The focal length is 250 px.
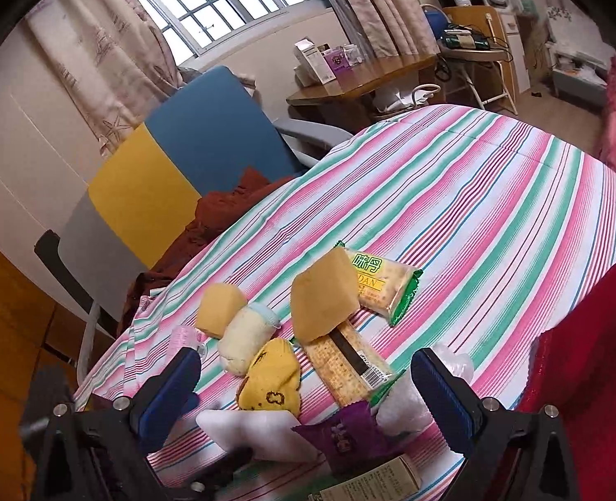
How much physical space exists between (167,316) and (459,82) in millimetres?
1839

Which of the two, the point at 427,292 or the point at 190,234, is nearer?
the point at 427,292

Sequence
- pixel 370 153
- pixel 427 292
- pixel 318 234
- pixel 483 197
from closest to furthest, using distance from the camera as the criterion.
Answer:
pixel 427 292
pixel 483 197
pixel 318 234
pixel 370 153

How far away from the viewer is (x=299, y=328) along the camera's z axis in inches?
8.01

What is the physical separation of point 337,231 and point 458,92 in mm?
1644

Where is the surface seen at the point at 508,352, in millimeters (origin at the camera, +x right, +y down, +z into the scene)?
(157, 74, 139)

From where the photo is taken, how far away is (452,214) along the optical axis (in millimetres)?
251

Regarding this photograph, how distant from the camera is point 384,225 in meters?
0.291

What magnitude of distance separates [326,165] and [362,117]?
517 millimetres

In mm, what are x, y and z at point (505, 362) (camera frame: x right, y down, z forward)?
(152, 81, 136)

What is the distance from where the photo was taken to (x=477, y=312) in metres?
0.175

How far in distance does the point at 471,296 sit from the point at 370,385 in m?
0.117

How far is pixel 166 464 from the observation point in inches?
7.71

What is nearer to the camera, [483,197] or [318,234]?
[483,197]

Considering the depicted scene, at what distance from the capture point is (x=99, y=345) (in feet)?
3.737

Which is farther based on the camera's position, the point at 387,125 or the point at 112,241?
the point at 112,241

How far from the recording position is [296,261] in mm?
323

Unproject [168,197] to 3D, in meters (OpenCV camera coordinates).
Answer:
(-0.516, -0.208, 0.831)

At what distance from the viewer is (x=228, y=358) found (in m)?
0.223

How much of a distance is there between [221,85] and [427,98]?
0.764m

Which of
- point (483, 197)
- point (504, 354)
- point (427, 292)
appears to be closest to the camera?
point (504, 354)

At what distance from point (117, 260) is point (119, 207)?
0.743 ft

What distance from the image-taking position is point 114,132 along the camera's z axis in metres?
0.784
